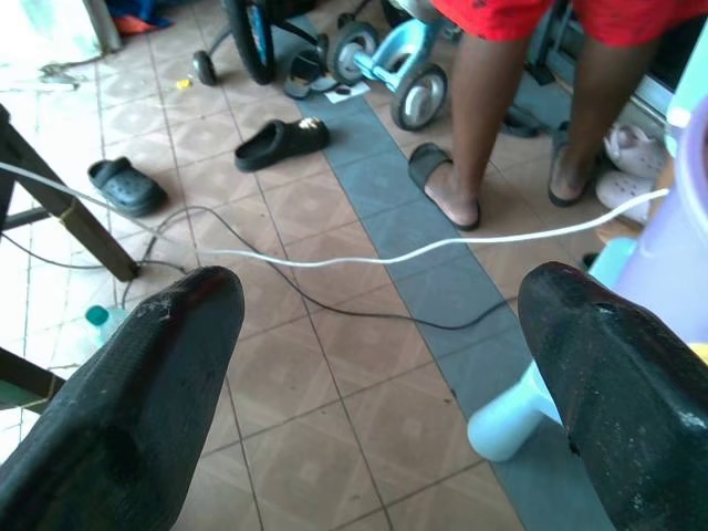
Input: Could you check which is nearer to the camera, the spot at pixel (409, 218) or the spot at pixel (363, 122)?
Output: the spot at pixel (409, 218)
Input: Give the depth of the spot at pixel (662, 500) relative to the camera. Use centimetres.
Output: 6.1cm
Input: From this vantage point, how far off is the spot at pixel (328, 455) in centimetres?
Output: 77.5cm
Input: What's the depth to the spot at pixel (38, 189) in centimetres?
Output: 74.0cm
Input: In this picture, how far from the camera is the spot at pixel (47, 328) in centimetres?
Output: 92.7cm
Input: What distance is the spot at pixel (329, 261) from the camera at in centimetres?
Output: 98.0cm
